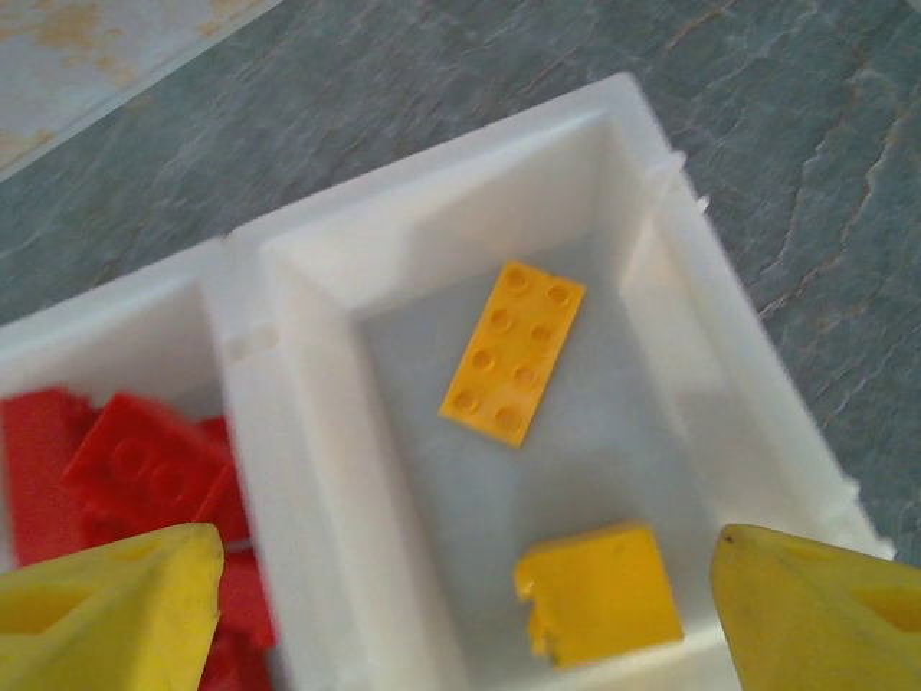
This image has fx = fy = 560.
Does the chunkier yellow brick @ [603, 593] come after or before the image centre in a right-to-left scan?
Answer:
before
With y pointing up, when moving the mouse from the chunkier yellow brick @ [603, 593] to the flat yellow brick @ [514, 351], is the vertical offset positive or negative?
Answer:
positive
